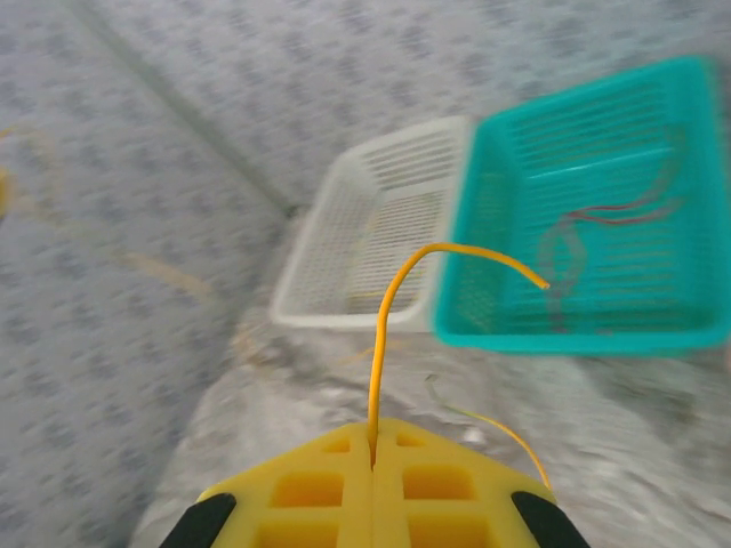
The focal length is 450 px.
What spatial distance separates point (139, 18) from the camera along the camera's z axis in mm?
708

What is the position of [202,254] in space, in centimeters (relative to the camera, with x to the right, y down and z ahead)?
(-32.9, -4.1, 89.0)

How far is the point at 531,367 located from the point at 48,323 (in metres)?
0.700

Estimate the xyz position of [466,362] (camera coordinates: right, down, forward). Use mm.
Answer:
(122, 108, 546)

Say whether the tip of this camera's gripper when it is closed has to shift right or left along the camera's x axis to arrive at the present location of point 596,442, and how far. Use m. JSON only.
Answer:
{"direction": "right", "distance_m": 0.217}

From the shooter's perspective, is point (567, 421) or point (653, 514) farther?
point (567, 421)

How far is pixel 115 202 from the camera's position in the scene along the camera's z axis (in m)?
0.764

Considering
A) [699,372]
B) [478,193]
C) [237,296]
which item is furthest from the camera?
[237,296]

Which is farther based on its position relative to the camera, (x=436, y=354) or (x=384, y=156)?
(x=384, y=156)

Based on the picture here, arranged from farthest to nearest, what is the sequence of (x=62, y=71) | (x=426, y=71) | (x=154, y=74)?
(x=154, y=74), (x=62, y=71), (x=426, y=71)

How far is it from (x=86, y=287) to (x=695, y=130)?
2.809 feet

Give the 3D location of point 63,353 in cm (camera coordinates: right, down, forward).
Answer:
(-47.8, 12.4, 69.5)

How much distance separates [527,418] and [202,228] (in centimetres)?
69.8

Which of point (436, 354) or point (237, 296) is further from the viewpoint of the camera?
point (237, 296)

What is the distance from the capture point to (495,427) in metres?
0.482

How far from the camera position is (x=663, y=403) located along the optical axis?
408mm

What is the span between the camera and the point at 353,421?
59.2cm

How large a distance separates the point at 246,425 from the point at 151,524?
0.217m

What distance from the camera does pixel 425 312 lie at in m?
0.509

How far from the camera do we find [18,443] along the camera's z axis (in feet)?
2.121

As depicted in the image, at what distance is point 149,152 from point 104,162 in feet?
0.275

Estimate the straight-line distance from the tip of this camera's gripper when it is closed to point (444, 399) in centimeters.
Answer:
46.6

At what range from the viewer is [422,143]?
714 mm

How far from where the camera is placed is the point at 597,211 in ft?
1.817

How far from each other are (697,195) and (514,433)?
299mm

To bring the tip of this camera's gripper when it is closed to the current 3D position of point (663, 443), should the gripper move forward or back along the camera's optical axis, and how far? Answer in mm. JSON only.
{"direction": "forward", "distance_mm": 297}

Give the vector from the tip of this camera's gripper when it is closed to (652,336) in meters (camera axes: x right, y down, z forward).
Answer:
(0.222, 0.013, 0.252)
